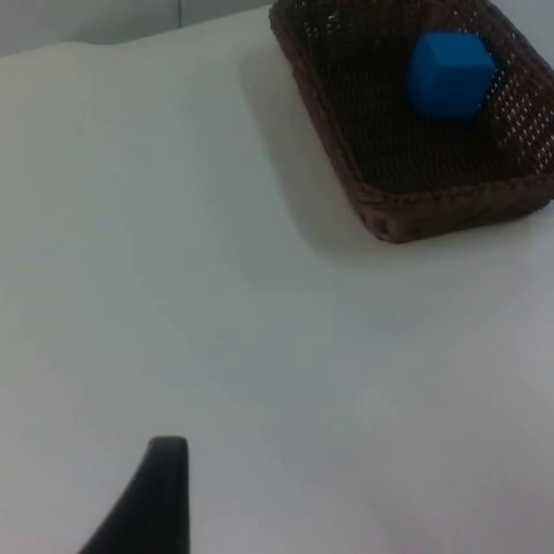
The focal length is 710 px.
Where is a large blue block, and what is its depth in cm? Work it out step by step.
Pixel: (447, 74)
Edges: (445, 119), (458, 32)
Apparent size = sqrt((458 - 445)**2 + (119 - 32)**2) = 88 px
Real size ~ 7.1 cm
Depth = focal length * real size / apparent size = 710 * 7.1 / 88 = 57.3 cm
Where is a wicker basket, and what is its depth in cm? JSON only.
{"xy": [324, 115], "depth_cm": 53.2}
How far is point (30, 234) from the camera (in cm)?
55.4
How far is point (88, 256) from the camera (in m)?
0.537
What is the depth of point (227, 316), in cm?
49.7
